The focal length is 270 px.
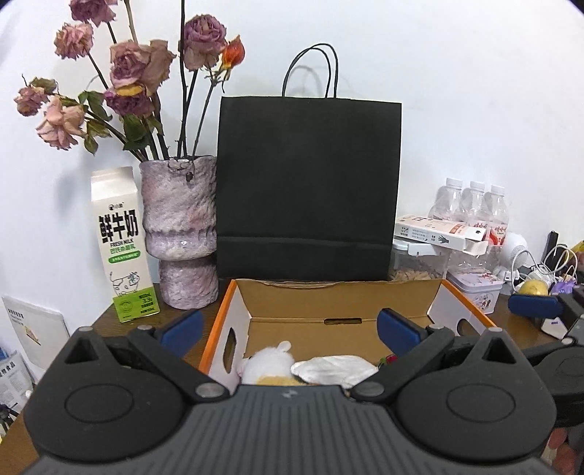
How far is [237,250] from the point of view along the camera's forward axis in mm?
387

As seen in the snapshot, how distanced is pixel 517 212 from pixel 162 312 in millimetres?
776

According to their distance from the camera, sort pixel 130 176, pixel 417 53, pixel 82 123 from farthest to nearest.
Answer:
pixel 417 53
pixel 130 176
pixel 82 123

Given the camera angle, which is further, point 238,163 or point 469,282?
point 469,282

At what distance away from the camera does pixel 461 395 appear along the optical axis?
4.9cm

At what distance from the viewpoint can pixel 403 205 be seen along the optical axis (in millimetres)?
482

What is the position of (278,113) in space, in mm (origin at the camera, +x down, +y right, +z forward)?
(-175, -16, 338)

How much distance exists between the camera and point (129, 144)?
325mm

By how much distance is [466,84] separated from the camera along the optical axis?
39.8cm

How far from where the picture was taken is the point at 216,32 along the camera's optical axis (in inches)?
9.19

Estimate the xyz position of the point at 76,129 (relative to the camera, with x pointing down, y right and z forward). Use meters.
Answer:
(-0.146, -0.275, 0.245)

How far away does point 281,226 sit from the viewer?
379 millimetres

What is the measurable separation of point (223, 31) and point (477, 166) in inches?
20.43

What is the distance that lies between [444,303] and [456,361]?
0.350m

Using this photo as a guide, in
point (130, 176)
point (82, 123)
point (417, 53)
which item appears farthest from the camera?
point (417, 53)

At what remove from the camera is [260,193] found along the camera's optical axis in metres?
0.367

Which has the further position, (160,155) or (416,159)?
(416,159)

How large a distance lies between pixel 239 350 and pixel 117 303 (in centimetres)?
21.3

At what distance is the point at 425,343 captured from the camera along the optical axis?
0.081m

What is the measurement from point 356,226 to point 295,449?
351mm

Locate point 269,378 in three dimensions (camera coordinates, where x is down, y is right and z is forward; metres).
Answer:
(0.118, -0.018, 0.217)

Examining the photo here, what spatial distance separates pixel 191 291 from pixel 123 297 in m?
0.112
